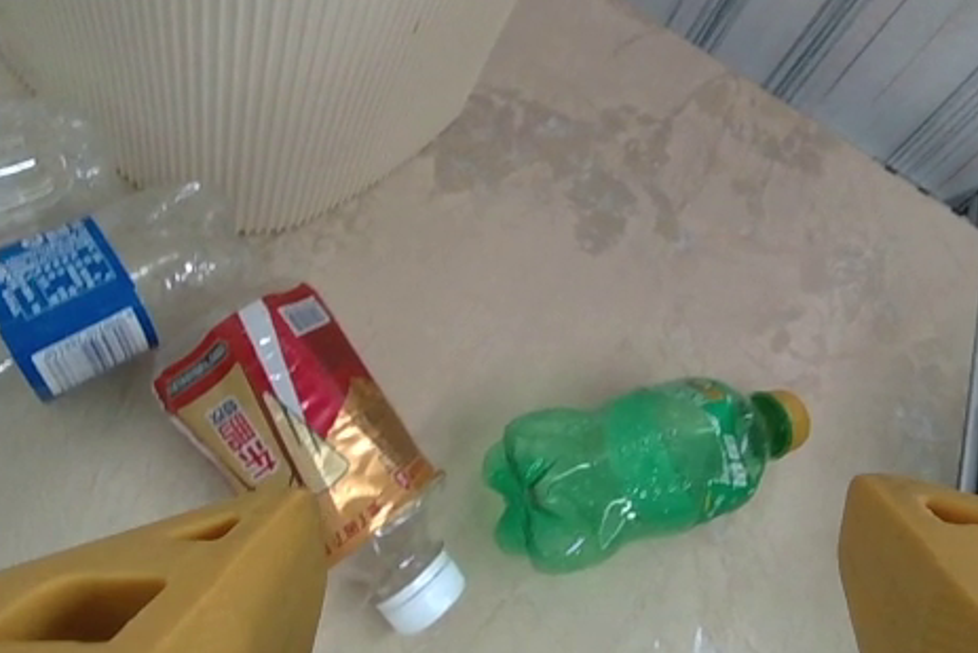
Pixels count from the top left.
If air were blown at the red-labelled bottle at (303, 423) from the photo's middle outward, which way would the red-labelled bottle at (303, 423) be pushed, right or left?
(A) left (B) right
(A) left
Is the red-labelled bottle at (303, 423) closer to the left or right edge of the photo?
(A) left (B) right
(A) left
